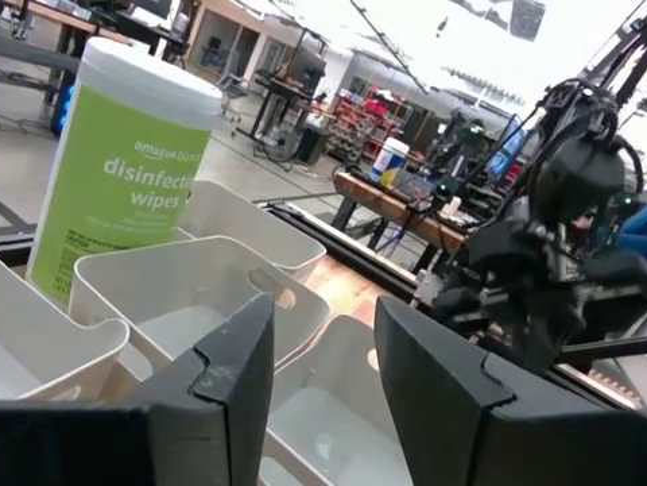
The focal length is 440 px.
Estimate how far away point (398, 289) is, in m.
0.767
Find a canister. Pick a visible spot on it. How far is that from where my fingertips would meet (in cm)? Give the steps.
Where the fingertips would meet: at (329, 323), depth ≈ 11.0 cm
Canister: at (131, 170), depth ≈ 31.3 cm
Ahead = object depth - fingertip depth = 31.3 - 11.0 = 20.3 cm
Right of the fingertips ≈ -12.3 cm
Down from the fingertips ≈ -7.3 cm
Distance = sqrt(ahead^2 + right^2 + down^2) = sqrt(20.3^2 + (-12.3)^2 + (-7.3)^2) = 24.8 cm
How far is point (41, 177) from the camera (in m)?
2.580
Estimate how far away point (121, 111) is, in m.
0.295
